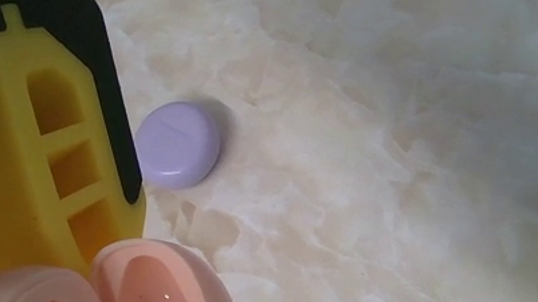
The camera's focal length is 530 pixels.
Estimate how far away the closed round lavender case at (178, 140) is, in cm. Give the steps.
True size ≈ 4.8 cm
Endpoints: (178, 102), (178, 189)
Apparent size = 189 - 102 = 87 px
Distance = focal length * true size / apparent size = 530 * 4.8 / 87 = 29.2 cm
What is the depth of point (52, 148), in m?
0.091
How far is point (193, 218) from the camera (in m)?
0.284
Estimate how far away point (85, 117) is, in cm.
9.8
